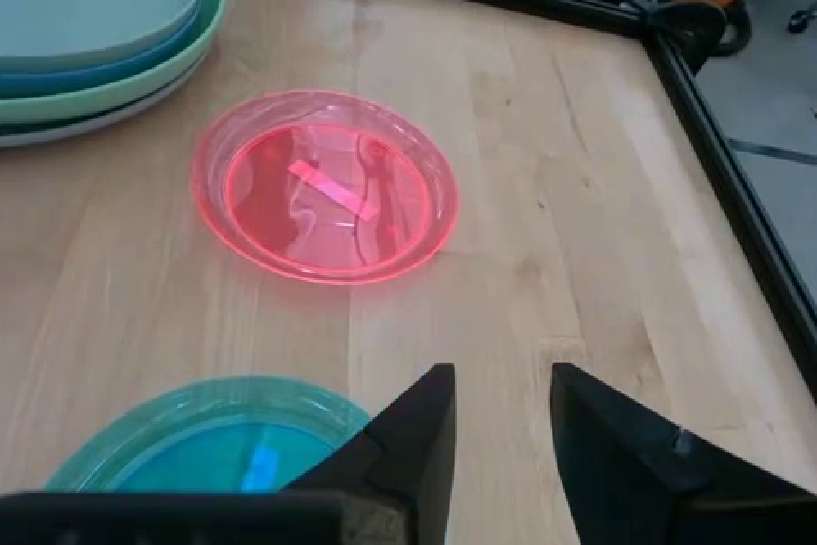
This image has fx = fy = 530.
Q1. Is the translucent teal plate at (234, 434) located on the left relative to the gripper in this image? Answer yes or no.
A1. Yes.

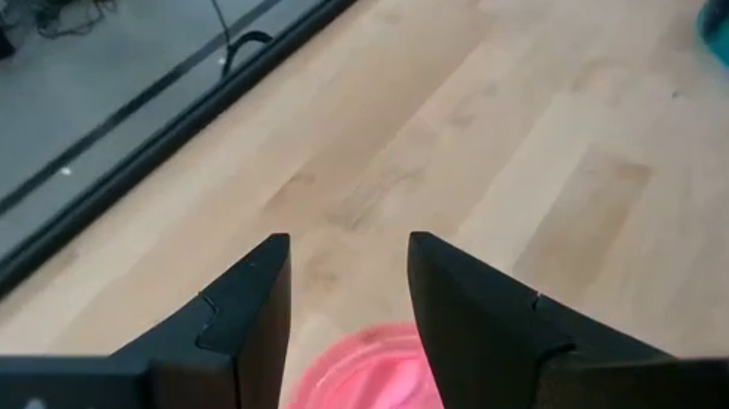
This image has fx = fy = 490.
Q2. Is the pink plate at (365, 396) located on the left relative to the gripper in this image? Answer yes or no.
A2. No.

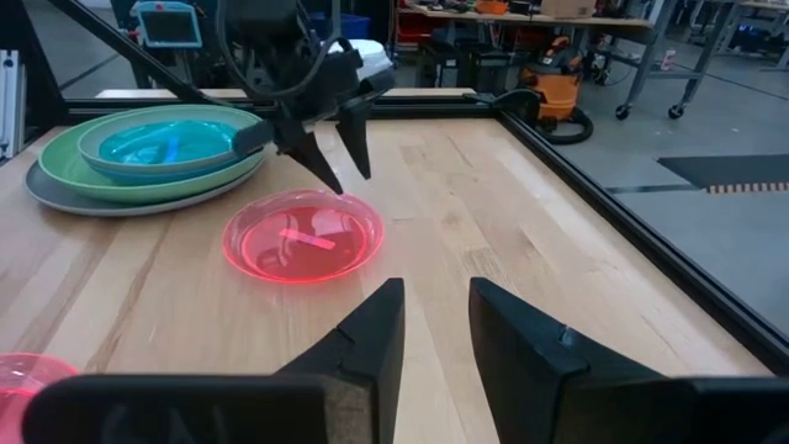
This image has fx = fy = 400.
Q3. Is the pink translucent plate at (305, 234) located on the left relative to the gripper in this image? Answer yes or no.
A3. Yes.

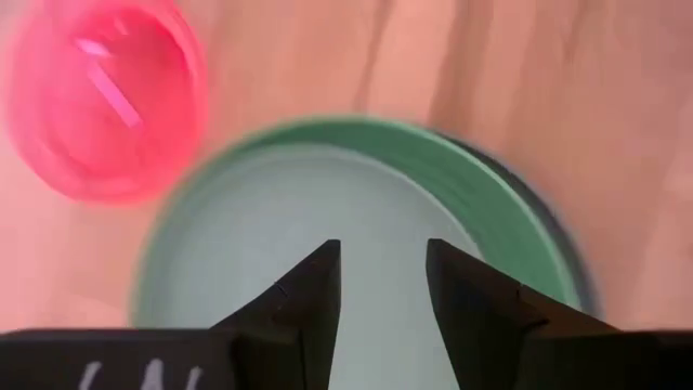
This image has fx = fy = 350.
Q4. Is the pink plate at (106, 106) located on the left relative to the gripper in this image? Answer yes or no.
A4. Yes.

